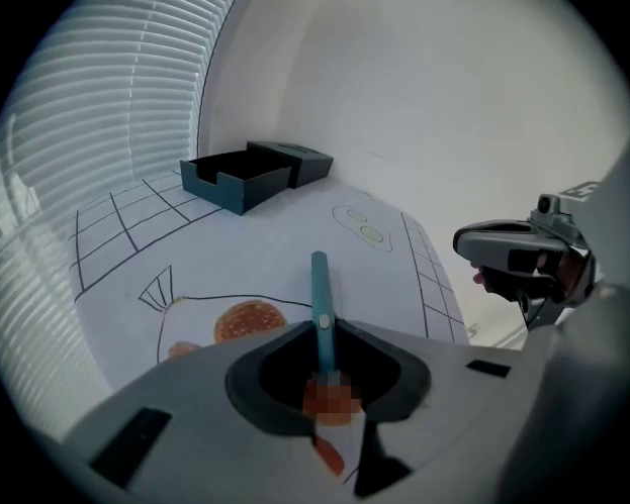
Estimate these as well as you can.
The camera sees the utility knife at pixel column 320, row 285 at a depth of 12.7 centimeters.
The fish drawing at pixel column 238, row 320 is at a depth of 9.7 centimeters.
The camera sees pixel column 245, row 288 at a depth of 11.8 centimeters.
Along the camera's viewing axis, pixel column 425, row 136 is 32.3 centimeters out.
